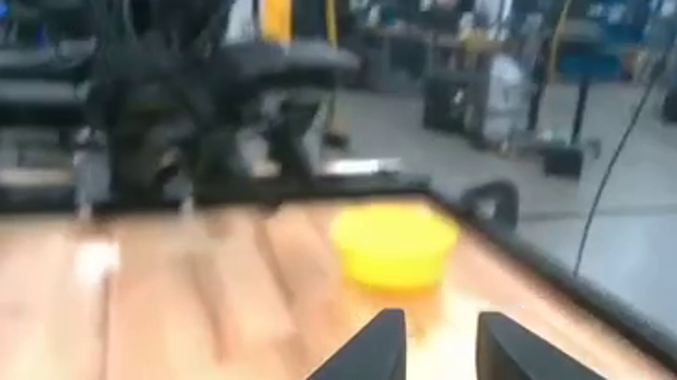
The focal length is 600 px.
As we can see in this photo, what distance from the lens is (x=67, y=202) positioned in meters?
0.70

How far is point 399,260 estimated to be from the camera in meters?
0.53

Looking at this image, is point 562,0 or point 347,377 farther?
point 562,0

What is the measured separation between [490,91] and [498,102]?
0.352 ft

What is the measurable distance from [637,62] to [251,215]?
13.830 feet

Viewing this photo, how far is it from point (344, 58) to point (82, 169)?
52.9cm

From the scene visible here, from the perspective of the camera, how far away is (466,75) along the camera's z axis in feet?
14.48

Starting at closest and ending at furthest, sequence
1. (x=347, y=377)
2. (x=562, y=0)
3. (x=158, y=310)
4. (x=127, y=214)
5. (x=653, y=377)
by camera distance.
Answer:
(x=347, y=377)
(x=653, y=377)
(x=158, y=310)
(x=127, y=214)
(x=562, y=0)

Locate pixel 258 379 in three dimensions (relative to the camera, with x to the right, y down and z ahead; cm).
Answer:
(-5.4, 13.0, 41.2)

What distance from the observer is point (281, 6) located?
3.534ft

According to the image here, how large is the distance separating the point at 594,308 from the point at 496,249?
157mm

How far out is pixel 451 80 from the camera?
4449mm

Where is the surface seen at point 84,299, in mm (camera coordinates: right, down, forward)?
(-208, 91, 513)

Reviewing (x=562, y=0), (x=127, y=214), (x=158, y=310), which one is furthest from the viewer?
(x=562, y=0)

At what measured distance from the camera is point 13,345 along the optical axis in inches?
17.56

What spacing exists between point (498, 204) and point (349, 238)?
27.1cm

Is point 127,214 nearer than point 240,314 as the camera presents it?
No

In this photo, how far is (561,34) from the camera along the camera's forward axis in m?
4.27

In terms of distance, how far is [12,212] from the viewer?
0.69 m

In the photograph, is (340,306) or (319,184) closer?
(340,306)

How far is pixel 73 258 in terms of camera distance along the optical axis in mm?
593

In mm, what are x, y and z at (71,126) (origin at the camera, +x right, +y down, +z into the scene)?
(-456, -107, 1090)

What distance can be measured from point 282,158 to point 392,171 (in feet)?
1.04
